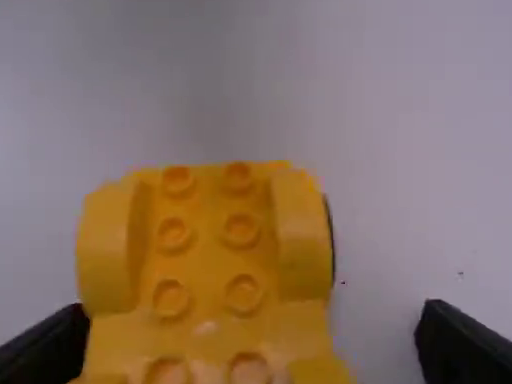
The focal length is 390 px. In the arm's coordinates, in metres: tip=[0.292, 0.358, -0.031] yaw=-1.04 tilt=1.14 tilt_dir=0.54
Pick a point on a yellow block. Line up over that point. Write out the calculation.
Yellow block: at (205, 261)
Where the gripper would land: (257, 324)
Offset right in the image ≈ -0.010 m
Offset up in the image ≈ 0.006 m
Image right, in the arm's axes = (cos(yaw), sin(yaw)) = (cos(-1.04), sin(-1.04)) = (0.506, -0.862)
Image up, in the arm's axes = (-sin(yaw), cos(yaw)) = (0.862, 0.506)
Move = offset right × image right + offset up × image up = -0.010 × (0.506, -0.862) + 0.006 × (0.862, 0.506) = (0.000, 0.012) m
Goal = tip + move = (0.292, 0.358) + (0.000, 0.012) = (0.292, 0.370) m
Distance to move = √(0.000² + 0.012²) = 0.012 m
Lined up before moving (within 0.02 m)? 0.012 < 0.02, so yes
